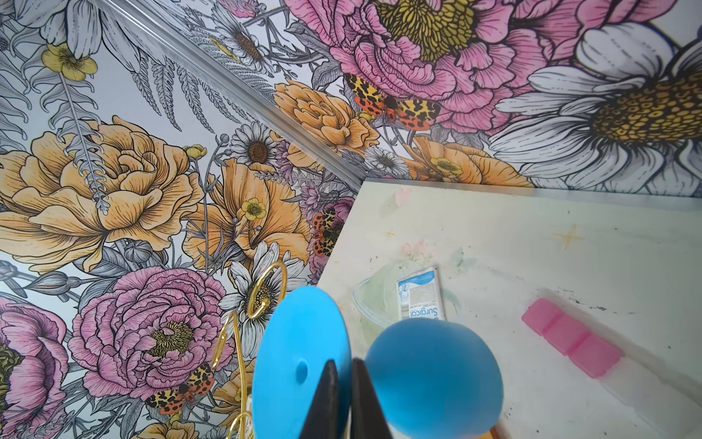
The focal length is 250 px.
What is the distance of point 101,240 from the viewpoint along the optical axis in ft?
1.730

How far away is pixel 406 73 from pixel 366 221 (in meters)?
0.391

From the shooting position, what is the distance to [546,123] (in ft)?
0.927

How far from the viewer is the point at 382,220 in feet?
2.049

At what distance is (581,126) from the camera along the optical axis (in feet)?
0.865

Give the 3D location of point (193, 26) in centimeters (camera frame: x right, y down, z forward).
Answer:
(-29.1, -36.5, 47.4)

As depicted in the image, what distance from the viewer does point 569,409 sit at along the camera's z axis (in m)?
0.277

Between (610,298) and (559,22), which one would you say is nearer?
(559,22)

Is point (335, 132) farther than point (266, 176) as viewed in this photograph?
No

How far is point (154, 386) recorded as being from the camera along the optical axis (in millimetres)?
625

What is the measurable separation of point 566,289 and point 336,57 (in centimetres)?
42.9

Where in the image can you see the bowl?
(432, 375)

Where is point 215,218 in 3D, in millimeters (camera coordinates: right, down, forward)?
(-332, -26, 631)

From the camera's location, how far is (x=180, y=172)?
577 millimetres

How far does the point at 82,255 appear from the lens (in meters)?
0.516

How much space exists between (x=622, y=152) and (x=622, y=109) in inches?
2.60

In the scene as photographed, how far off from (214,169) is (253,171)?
0.305ft

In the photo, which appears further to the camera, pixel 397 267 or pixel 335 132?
pixel 335 132
